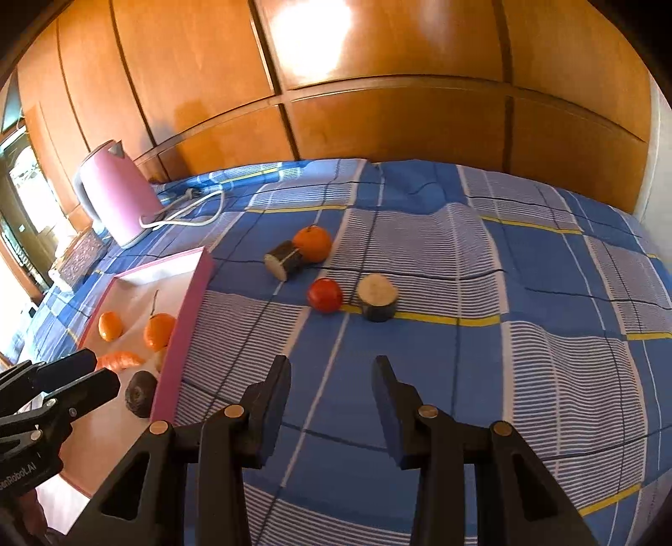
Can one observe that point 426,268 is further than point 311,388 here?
Yes

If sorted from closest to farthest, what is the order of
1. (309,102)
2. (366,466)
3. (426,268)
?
(366,466), (426,268), (309,102)

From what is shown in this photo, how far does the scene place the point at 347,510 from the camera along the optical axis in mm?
113

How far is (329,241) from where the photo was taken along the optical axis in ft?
0.864

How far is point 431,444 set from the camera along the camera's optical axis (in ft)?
0.197

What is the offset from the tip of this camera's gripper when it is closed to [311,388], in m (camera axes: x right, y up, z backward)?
(-0.015, -0.033, -0.049)

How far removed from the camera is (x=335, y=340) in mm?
204

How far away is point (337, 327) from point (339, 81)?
1.293 feet

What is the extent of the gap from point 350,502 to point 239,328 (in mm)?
177

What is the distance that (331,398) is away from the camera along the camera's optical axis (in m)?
0.171

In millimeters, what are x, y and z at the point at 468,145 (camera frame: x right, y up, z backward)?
(234, 250, -339)

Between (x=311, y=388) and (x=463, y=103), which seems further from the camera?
(x=463, y=103)

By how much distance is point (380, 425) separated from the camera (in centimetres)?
15.0

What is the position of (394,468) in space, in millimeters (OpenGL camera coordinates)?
(38, -107, -127)

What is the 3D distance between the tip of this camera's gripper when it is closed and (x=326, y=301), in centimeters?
9.1

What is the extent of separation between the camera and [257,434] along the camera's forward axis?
6.9 centimetres

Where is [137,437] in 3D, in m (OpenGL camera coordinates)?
(-0.175, -0.131, -0.157)

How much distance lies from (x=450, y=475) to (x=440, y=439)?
0.014 metres

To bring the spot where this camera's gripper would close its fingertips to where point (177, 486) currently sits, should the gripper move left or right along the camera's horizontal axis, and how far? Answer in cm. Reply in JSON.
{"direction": "left", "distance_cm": 4.7}

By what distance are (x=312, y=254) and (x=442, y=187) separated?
0.196 m

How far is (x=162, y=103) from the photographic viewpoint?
1.246 ft

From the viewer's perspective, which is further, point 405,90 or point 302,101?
point 302,101

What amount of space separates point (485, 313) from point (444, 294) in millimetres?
42

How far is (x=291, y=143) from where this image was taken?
17.08 inches

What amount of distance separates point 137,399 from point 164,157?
2.008 ft

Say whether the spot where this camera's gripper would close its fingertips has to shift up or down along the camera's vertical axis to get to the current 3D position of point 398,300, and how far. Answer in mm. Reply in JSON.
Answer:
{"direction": "up", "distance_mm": 30}

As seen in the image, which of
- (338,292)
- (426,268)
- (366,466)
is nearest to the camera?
(366,466)
